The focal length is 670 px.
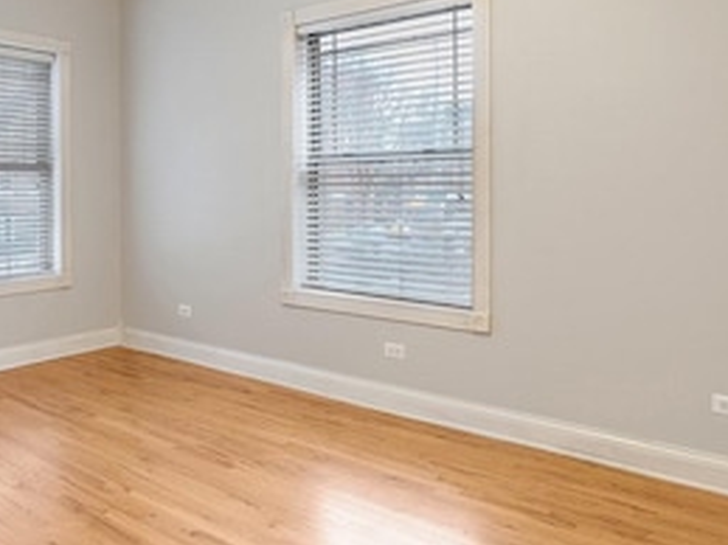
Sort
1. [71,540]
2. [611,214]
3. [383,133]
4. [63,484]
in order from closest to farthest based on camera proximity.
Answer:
[71,540] < [63,484] < [611,214] < [383,133]

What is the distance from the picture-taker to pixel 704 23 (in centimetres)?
299

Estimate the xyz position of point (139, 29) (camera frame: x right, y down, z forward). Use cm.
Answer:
(-178, -190, 483)

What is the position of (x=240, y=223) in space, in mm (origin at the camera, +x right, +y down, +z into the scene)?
(-888, -347, 4450)

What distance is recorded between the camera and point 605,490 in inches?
120

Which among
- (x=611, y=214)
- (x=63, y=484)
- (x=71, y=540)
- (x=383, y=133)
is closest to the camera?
(x=71, y=540)

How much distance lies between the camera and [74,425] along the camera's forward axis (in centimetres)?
339

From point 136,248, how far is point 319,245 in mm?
1714

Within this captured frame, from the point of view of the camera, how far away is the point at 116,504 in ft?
8.50

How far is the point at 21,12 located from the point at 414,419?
12.3 ft

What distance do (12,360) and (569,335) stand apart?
3.57 meters

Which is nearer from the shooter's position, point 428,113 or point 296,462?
point 296,462

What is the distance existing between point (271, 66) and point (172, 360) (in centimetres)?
223

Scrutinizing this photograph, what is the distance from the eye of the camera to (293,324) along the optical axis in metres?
4.27

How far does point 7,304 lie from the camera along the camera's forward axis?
14.3 feet

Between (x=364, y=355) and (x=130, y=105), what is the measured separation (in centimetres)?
273

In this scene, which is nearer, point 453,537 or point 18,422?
point 453,537

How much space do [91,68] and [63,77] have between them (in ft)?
0.89

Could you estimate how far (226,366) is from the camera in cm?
459

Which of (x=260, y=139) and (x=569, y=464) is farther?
(x=260, y=139)

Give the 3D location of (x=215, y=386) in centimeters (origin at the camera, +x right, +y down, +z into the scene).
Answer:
(-100, 72, 423)

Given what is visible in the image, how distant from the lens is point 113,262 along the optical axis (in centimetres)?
509

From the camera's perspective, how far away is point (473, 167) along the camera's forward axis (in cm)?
354
